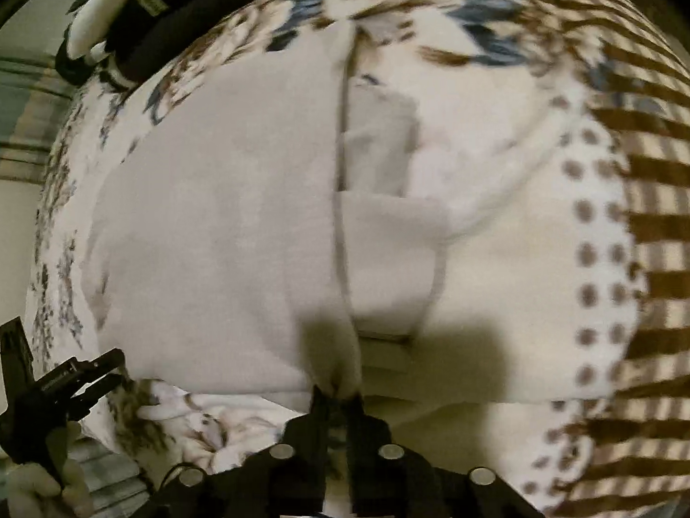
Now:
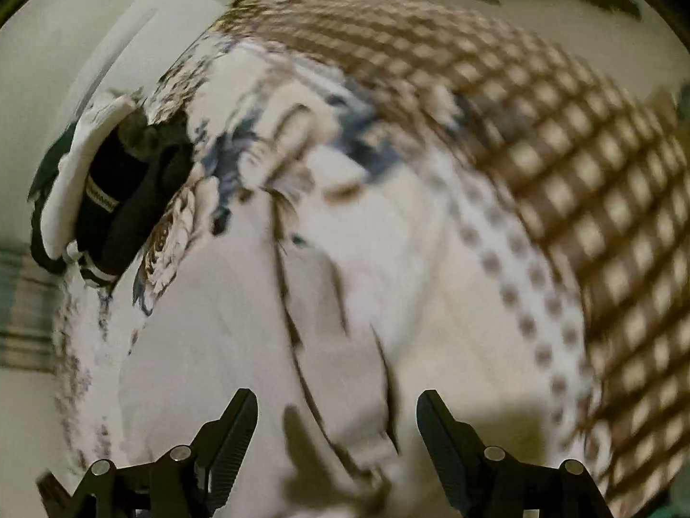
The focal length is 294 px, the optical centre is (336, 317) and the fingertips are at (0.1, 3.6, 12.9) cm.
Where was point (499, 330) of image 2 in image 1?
[561, 283]
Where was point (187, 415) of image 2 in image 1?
[163, 241]
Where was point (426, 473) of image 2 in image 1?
[444, 385]
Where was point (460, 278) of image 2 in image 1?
[546, 205]
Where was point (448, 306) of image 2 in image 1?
[524, 224]
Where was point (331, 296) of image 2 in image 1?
[400, 146]
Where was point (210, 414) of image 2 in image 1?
[192, 245]
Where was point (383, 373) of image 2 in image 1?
[435, 261]
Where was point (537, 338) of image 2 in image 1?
[591, 314]
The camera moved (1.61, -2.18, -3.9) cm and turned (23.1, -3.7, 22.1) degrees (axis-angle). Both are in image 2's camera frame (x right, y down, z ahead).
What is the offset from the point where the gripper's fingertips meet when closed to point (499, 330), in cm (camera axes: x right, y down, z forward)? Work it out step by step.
Match in image 1: (561, 283)
Lens distortion: too large to triangulate
Depth ≈ 14.5 cm
Right of the camera ≈ 9.1 cm
Down from the camera ≈ 0.7 cm
From the fingertips = (right, down, depth) - fingertips = (9.1, 0.7, 14.5) - (0.1, 3.6, 12.9) = (9.0, -2.9, 1.6) cm
Between the fingers? no
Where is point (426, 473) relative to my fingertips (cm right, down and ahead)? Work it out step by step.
Match in image 1: (444, 385)
Lens distortion: too large to triangulate
Depth ≈ 16.0 cm
Right of the camera ≈ 5.7 cm
Down from the camera ≈ 9.9 cm
From the fingertips = (right, down, depth) - fingertips = (5.7, 9.9, 16.0) - (0.1, 3.6, 12.9) = (5.6, 6.3, 3.1) cm
Between the fingers? no
